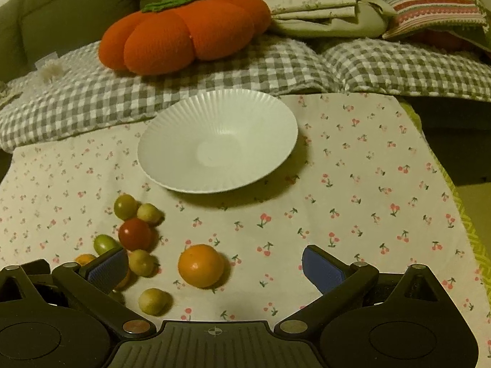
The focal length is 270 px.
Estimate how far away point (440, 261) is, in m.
0.199
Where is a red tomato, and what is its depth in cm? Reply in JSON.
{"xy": [134, 234], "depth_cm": 27.7}
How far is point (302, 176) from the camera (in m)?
0.315
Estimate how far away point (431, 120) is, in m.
0.415
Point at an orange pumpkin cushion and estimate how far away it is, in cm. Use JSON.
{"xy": [158, 41], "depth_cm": 39.1}
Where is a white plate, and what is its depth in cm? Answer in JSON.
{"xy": [218, 140], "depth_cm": 38.5}
